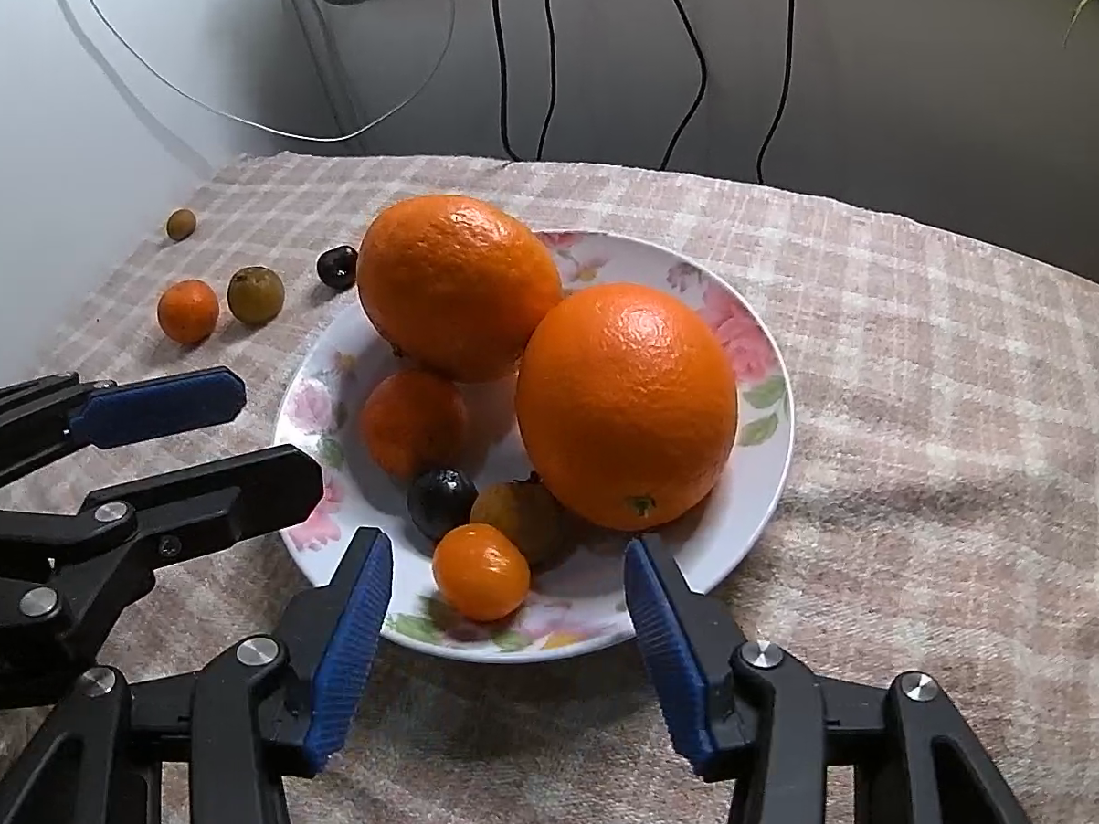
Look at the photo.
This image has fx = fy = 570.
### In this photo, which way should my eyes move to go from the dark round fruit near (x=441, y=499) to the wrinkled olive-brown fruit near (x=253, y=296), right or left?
Left

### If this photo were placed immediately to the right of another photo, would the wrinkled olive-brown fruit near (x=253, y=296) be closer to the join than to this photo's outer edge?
Yes

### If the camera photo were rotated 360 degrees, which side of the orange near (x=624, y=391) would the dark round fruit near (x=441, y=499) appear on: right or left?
Left

